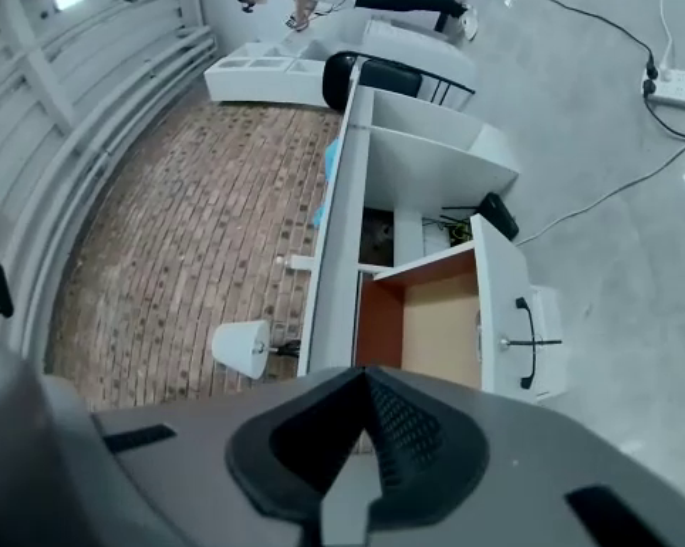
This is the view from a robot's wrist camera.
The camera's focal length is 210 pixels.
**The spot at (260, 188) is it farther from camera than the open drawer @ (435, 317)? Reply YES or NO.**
YES

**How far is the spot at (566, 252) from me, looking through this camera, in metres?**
0.447 metres

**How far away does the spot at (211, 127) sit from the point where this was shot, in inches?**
50.4 inches

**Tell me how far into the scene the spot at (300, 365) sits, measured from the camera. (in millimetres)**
337 millimetres

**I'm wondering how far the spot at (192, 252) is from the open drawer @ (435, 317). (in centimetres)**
112.4 centimetres

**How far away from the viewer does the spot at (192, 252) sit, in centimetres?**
98.1 centimetres

